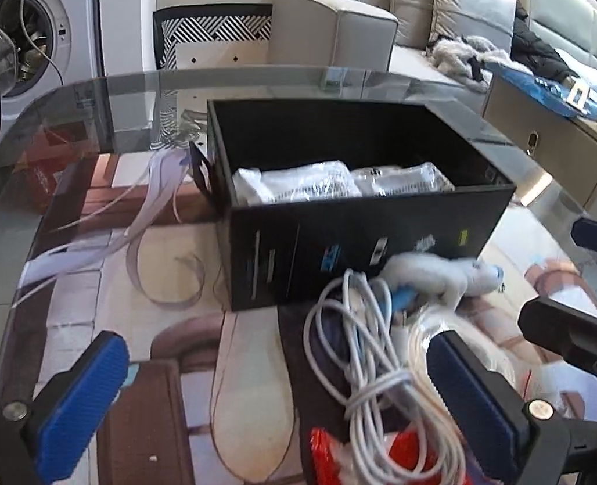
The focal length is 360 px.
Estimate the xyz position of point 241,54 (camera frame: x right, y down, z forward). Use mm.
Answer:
(-256, -865, 1470)

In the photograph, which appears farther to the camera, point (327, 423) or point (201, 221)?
point (201, 221)

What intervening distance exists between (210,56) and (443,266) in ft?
5.207

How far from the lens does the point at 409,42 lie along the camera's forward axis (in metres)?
1.299

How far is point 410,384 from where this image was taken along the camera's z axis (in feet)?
0.468

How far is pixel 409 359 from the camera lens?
0.158 m

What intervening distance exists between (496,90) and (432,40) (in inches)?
22.47

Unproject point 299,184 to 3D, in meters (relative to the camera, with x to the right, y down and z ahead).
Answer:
(0.001, -0.036, 0.220)

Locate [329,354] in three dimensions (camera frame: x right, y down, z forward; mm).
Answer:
(17, 59, 181)

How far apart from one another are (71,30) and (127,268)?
0.988m

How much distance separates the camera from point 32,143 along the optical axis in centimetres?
30.3

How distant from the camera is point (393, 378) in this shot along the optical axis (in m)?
0.137

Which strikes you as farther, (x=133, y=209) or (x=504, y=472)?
(x=133, y=209)

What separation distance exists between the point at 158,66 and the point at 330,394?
1.602 meters

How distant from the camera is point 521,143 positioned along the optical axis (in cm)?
75.0

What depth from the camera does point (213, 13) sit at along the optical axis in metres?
1.287

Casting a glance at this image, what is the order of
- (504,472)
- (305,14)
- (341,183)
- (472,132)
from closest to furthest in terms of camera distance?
(504,472)
(341,183)
(472,132)
(305,14)

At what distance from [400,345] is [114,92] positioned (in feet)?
1.577

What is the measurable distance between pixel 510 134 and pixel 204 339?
915 millimetres

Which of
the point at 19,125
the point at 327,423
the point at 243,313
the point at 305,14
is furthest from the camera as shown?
the point at 305,14

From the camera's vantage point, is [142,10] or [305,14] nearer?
[142,10]

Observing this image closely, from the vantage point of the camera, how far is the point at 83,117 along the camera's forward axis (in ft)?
1.167

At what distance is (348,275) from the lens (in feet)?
0.592
